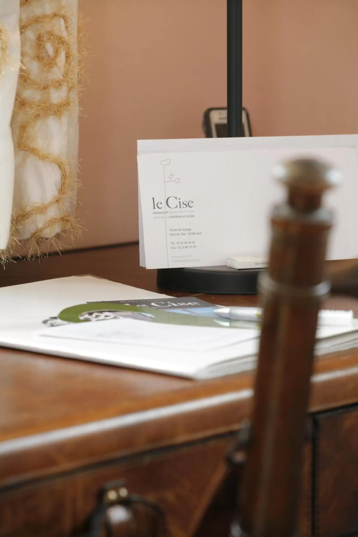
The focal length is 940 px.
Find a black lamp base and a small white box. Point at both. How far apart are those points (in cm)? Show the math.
Black lamp base: pixel (209, 280), depth ≈ 95.5 cm
Small white box: pixel (248, 262), depth ≈ 95.6 cm
Offset across the image ≈ 4.4 cm
Depth offset = 95.6 - 95.5 = 0.1 cm
Straight-line distance = sqrt(offset across the image^2 + depth offset^2) = sqrt(4.4^2 + 0.1^2) = 4.4 cm
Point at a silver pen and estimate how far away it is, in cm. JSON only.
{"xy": [257, 315], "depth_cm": 79.0}
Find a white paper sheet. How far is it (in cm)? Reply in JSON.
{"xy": [152, 335], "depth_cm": 75.0}
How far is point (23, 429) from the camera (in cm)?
61.3
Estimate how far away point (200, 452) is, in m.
0.651
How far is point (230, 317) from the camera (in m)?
0.803
